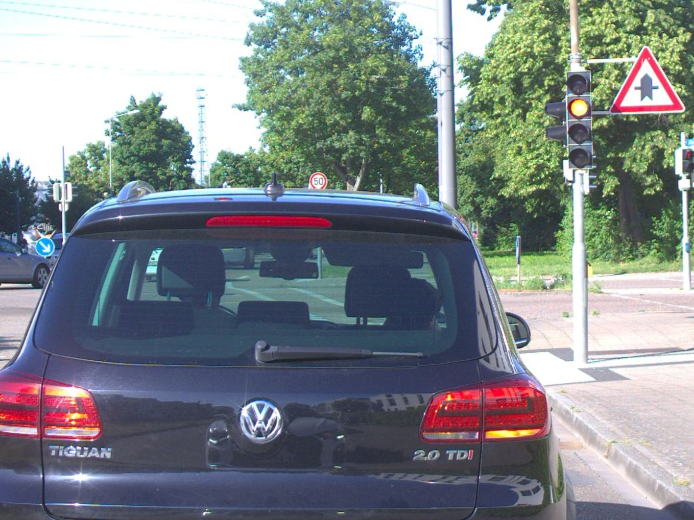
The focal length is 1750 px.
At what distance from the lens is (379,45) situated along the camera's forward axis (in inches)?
2650

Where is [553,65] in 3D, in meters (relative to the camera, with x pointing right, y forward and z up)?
(5.76, 48.56, 5.39)

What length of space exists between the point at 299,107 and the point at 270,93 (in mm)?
1557

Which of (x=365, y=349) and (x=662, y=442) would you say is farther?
(x=662, y=442)

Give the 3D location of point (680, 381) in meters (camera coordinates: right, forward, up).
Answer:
(3.24, 16.93, -1.18)

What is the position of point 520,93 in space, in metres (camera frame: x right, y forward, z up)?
(5.12, 51.61, 4.89)

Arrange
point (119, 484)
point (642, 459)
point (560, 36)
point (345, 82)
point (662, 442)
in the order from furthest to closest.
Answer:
point (345, 82), point (560, 36), point (662, 442), point (642, 459), point (119, 484)

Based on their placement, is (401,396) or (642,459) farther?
(642,459)

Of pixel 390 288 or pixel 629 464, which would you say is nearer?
pixel 390 288

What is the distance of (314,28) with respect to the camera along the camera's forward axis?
224 ft

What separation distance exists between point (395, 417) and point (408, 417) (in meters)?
0.04

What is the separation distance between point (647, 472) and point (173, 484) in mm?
6597

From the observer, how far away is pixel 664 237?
5240cm

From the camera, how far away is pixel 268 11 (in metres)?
68.6

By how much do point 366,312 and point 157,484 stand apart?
73cm

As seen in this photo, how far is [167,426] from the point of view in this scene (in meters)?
4.69

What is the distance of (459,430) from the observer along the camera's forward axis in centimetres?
480

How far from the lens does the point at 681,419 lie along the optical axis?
13313 millimetres

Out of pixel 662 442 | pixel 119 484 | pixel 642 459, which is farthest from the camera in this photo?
pixel 662 442

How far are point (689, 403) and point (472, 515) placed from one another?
1008 centimetres

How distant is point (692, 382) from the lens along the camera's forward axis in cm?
1682

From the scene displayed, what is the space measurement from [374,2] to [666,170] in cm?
2001

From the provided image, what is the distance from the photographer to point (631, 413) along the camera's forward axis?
45.5 feet
